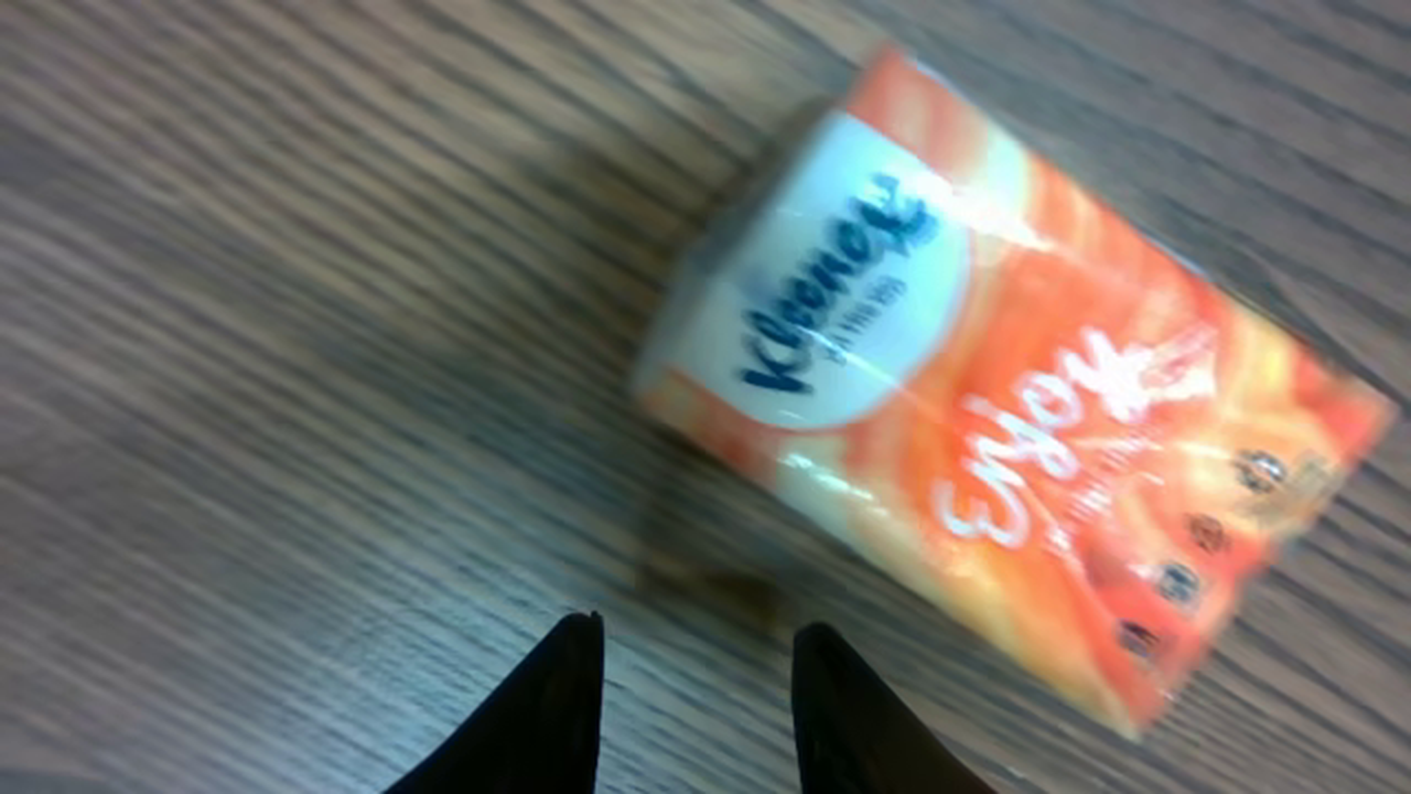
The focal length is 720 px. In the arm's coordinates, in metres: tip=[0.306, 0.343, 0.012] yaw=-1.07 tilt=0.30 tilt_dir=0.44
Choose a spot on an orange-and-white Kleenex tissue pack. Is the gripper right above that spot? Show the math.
Orange-and-white Kleenex tissue pack: at (942, 353)
Where the gripper would land: (696, 601)
Gap right in the picture ≈ 0.027 m
Gap up in the picture ≈ 0.041 m
Picture right, in the arm's axes = (cos(yaw), sin(yaw)) = (cos(-1.07), sin(-1.07)) = (0.480, -0.877)
Picture up, in the arm's axes = (-sin(yaw), cos(yaw)) = (0.877, 0.480)
Move = gap right * picture right + gap up * picture up = 0.027 * (0.480, -0.877) + 0.041 * (0.877, 0.480) = (0.049, -0.004) m
Target = tip + move = (0.306, 0.343) + (0.049, -0.004) = (0.355, 0.339) m
Length of the move = sqrt(0.049^2 + (-0.004)^2) = 0.049 m
Lined up (within 0.02 m)? 0.049 >= 0.02, so no
